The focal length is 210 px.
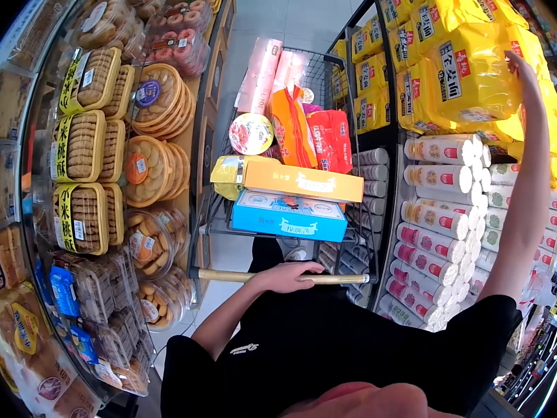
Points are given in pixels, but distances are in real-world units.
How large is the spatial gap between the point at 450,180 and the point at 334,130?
34.2 centimetres

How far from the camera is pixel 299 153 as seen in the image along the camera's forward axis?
0.523 m

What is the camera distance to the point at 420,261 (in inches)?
20.01

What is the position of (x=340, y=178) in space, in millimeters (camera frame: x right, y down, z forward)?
(143, -71, 477)

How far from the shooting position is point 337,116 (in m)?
0.535

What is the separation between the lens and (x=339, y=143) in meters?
0.564

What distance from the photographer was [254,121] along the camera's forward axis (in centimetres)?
59.7

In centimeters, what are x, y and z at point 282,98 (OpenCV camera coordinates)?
(0.8, -28.9, 50.5)

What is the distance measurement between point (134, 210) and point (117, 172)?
0.709ft

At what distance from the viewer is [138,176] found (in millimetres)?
568

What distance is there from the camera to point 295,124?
1.654 ft

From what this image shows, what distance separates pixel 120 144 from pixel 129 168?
18.0 centimetres

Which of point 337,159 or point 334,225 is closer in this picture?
point 334,225

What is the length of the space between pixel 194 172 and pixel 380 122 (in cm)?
81.8

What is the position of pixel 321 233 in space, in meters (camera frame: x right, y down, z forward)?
(0.103, 0.058, 0.508)

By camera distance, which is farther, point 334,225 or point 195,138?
point 195,138

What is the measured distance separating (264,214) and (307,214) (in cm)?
9.9

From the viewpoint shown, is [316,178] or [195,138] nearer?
[316,178]

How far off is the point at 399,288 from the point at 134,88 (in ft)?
3.330

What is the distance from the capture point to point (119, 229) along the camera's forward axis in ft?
1.424

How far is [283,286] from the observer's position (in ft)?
1.418
